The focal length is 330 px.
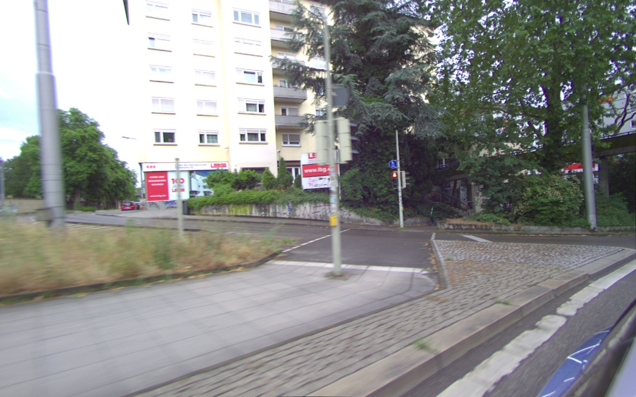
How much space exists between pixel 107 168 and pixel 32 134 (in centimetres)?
1480

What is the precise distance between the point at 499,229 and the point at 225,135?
959 inches

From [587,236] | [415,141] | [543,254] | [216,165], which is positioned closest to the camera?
[543,254]

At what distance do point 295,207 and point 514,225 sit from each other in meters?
11.9

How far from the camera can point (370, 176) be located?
65.2ft

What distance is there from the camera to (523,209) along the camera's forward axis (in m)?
17.1

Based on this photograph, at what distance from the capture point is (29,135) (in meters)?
68.4

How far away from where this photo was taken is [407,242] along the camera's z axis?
11428 mm

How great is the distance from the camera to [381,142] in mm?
19321

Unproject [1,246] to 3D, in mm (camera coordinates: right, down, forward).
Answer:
(-6326, 1008, 6656)

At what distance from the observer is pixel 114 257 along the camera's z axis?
6.36 m

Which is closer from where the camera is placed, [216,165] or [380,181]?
[380,181]

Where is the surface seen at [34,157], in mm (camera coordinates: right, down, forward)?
(-49081, -6213, 57730)

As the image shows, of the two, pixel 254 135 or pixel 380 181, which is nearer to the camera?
pixel 380 181

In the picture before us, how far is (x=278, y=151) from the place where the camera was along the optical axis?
2799cm

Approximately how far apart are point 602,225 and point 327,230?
14798 mm

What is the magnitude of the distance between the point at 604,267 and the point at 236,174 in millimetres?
21415

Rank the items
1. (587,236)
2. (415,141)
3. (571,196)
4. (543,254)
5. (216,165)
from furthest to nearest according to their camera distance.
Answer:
(216,165) > (415,141) > (571,196) > (587,236) > (543,254)

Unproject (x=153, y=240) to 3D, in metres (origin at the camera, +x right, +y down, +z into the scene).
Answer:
(-3.37, 0.93, 6.92)

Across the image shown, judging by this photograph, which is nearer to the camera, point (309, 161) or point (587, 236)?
point (587, 236)

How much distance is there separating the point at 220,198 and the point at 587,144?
2174 centimetres

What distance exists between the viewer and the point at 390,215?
19494mm

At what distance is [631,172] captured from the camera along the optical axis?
22189 mm
